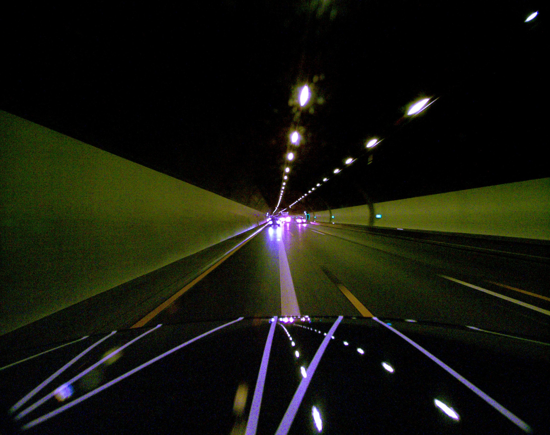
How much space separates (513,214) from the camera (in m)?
10.6

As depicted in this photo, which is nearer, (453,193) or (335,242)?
(335,242)

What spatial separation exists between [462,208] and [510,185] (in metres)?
3.19

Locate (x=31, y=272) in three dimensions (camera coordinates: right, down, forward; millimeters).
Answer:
(-3764, 812, 2970)

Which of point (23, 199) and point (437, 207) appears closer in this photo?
point (23, 199)

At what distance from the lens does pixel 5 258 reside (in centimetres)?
273

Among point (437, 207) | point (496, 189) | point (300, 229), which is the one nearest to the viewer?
point (496, 189)

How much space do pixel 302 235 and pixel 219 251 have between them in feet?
33.5

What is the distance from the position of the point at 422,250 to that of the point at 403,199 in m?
12.0

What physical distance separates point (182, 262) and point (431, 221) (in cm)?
1881

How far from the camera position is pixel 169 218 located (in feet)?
22.7

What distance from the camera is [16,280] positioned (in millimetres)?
2787

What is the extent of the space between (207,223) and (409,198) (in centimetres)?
1828

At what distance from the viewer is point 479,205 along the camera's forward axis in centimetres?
1233

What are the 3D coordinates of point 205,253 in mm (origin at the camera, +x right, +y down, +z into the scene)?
(-3234, 1566, 8841)

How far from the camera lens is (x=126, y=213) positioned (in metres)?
4.99

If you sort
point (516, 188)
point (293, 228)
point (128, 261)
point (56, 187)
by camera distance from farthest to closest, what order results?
point (293, 228) → point (516, 188) → point (128, 261) → point (56, 187)

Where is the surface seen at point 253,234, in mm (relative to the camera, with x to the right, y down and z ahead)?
(-2250, 1423, 18815)

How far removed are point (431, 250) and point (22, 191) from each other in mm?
13009

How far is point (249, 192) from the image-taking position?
21.0 m

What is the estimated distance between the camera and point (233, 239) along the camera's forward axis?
14.3 meters

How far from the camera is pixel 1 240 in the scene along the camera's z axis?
2.72m

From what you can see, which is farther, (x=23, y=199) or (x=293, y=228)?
(x=293, y=228)
